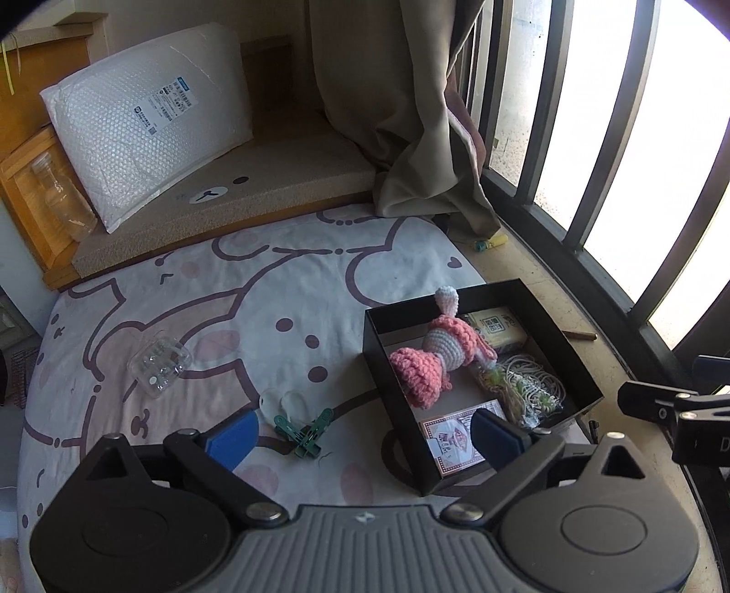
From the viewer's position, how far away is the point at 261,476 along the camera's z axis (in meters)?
0.292

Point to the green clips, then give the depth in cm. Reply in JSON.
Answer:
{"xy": [308, 431], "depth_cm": 30.0}

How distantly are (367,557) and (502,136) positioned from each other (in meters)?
0.670

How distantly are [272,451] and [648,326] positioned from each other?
19.12 inches

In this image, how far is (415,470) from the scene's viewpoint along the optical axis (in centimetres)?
28.9

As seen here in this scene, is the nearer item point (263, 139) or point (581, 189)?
point (581, 189)

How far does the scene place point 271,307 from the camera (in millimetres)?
421

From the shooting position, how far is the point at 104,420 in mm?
314

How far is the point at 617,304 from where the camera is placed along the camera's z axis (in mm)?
361

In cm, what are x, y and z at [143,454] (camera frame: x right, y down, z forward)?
(-6.4, 3.5, 7.9)

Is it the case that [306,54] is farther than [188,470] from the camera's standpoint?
Yes

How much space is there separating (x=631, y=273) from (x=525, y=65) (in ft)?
1.197

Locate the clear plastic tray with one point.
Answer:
(160, 365)

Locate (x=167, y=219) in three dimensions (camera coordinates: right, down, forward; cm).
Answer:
(-31.2, -17.9, 45.5)

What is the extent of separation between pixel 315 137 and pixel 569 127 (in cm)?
49.3

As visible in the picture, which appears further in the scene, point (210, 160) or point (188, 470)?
point (210, 160)

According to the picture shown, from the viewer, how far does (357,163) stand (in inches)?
21.19

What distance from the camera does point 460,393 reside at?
349 mm

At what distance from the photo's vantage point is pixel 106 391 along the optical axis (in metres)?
0.337
